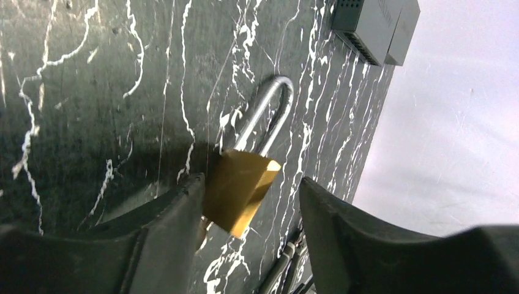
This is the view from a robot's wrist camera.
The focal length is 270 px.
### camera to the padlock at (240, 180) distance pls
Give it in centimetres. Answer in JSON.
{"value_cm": 15.6}

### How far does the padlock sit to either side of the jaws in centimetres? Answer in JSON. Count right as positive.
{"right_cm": -0.6}

